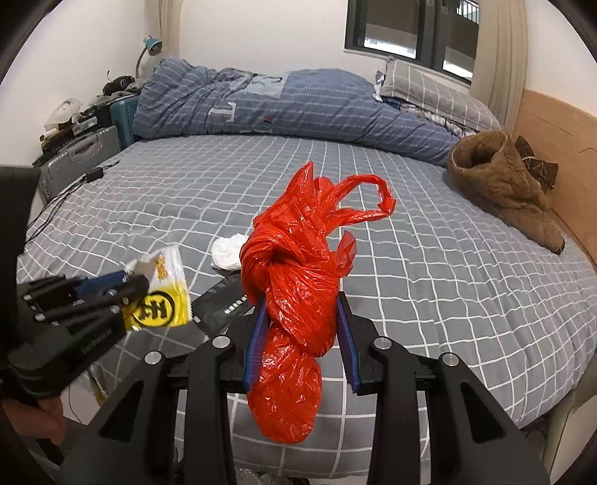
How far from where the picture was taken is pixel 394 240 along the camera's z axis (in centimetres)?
37.1

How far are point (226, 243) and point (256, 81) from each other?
0.868 m

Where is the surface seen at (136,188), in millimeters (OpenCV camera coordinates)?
(-429, -139, 464)

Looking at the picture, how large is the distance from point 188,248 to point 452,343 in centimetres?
38.9

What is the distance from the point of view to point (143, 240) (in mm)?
317

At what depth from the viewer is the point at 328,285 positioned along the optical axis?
107mm

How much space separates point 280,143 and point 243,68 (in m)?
0.654

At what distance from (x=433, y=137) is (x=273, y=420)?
989mm

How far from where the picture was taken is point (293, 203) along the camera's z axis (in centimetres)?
12.1

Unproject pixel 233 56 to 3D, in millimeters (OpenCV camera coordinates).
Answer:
(-387, -1026, 907)

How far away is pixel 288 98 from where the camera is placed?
0.749 meters

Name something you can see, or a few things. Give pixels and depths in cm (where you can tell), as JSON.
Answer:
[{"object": "wooden headboard", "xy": [559, 127]}, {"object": "flat black packet", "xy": [224, 306], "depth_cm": 25.1}, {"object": "brown fuzzy garment", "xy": [503, 182]}, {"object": "knotted red plastic bag", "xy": [298, 283], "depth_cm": 10.3}]

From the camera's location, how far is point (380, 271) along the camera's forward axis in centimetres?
31.3

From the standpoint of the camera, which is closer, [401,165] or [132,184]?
[132,184]

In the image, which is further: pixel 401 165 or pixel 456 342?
pixel 401 165

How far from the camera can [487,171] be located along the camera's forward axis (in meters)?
0.479

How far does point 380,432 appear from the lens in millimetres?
40

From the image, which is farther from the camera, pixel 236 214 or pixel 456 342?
pixel 236 214
